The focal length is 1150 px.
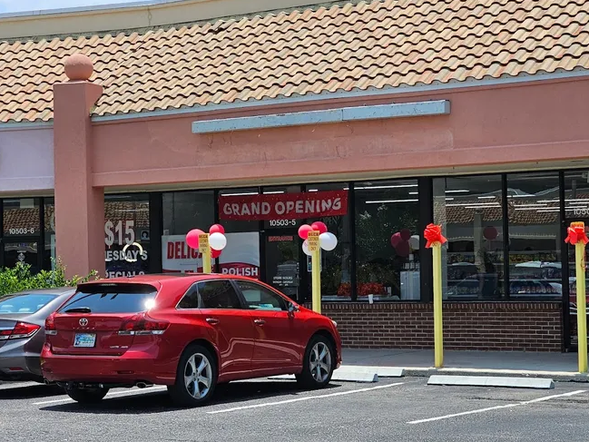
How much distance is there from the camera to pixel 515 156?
1760 centimetres

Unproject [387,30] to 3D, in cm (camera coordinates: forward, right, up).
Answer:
(2064, 167, 343)

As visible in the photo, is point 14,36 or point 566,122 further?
point 14,36

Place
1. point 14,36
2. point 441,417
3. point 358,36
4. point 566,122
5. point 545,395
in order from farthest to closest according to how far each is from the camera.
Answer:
point 14,36 > point 358,36 > point 566,122 > point 545,395 > point 441,417

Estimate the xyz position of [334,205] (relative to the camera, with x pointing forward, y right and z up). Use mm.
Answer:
(21241, 740, 286)

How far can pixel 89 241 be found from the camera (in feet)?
69.1

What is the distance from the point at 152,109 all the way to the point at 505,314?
283 inches

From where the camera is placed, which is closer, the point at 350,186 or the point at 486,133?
the point at 486,133

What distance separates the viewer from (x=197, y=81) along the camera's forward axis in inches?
832

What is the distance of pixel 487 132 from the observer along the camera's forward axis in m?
17.8

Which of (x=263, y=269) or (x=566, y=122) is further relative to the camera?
(x=263, y=269)

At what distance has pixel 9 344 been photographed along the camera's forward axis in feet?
47.0

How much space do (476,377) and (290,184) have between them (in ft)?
22.2

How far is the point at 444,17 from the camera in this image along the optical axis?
20.3 metres

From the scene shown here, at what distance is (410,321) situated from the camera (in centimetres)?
2076

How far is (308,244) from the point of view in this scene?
699 inches

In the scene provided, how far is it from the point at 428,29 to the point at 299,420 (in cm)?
1019

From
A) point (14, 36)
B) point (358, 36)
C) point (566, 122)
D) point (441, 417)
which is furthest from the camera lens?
point (14, 36)

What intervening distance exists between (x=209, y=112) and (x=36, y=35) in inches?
262

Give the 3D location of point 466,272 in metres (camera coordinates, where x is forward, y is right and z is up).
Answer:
(20.32, 3.05, -0.92)

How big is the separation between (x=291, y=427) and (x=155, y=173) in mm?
10185

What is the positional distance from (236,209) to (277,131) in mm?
3190

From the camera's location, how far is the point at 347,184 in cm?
2113
